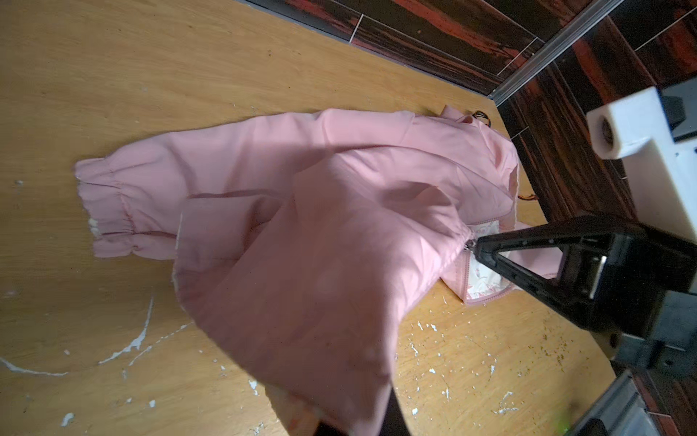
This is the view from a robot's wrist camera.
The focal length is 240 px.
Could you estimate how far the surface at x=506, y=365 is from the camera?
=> approximately 378 mm
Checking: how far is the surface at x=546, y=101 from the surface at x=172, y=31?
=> approximately 828 mm
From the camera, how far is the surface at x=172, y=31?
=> approximately 311 mm
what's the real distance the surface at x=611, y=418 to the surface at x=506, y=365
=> approximately 283 mm
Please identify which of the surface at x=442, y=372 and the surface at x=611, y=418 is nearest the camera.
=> the surface at x=442, y=372
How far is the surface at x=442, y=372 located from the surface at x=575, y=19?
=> approximately 803 mm
